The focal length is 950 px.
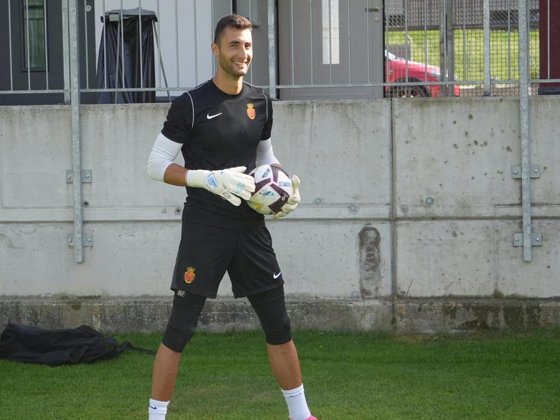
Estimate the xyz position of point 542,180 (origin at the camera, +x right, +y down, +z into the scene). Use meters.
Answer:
(2.16, -0.24, 7.87)

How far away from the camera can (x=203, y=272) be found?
16.0 ft

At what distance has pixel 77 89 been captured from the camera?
8.07m

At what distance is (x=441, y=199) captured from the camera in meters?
7.93

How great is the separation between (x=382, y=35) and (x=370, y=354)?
5.70 meters

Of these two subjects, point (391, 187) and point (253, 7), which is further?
point (253, 7)

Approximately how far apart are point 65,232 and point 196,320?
3.53 m

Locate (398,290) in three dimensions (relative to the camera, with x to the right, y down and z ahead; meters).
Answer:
(0.99, 0.67, 7.99)

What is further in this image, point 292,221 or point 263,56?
point 263,56

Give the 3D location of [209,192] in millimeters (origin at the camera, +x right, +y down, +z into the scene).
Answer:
(-368, -90, 4921)

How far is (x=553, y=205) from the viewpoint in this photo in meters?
7.87

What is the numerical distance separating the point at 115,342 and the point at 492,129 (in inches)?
139

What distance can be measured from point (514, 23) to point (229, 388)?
178 inches

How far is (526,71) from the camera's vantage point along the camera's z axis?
25.8ft

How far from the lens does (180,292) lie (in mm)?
4895

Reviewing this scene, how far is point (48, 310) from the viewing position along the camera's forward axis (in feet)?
26.6

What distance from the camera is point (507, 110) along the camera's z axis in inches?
311

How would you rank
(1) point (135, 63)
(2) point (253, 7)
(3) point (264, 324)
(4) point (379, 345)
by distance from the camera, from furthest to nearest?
(2) point (253, 7) > (1) point (135, 63) > (4) point (379, 345) > (3) point (264, 324)

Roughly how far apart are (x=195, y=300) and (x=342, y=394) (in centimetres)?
157

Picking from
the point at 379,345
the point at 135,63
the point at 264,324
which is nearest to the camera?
the point at 264,324

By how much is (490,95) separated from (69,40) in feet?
11.9

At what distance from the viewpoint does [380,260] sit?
26.2 ft

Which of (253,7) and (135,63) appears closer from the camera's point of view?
(135,63)
